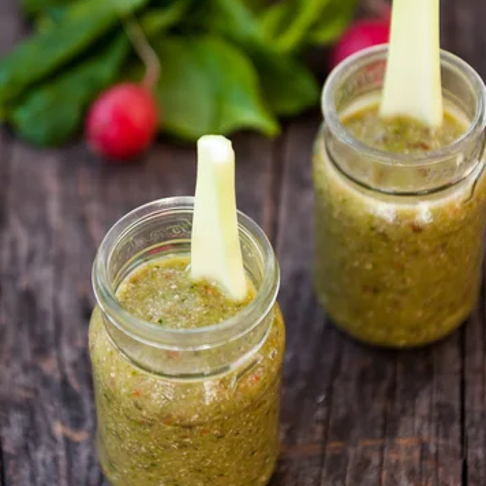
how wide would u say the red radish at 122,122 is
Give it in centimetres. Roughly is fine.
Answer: 3 cm.
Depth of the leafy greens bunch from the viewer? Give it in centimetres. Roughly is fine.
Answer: 88 cm.
